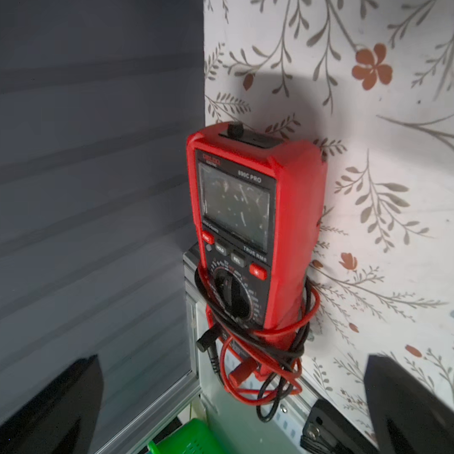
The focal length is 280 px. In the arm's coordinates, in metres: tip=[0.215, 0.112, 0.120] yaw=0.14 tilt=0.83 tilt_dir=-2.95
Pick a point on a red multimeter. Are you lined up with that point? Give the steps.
Red multimeter: pixel (245, 240)
Spot straight below the gripper: (374, 236)
Gap right in the picture ≈ -0.054 m
Gap up in the picture ≈ -0.006 m
Picture right, in the arm's axes = (cos(yaw), sin(yaw)) = (cos(0.14), sin(0.14)) = (0.990, 0.140)
Picture up, in the arm's axes = (-sin(yaw), cos(yaw)) = (-0.140, 0.990)
Move = gap right × picture right + gap up × picture up = -0.054 × (0.990, 0.140) + (-0.006) × (-0.140, 0.990) = (-0.053, -0.014) m
Target = tip + move = (0.215, 0.112) + (-0.053, -0.014) = (0.162, 0.098) m
Length of the move = √((-0.053)² + (-0.014)²) = 0.055 m
Lined up (within 0.02 m)? 0.055 ≥ 0.02, so no
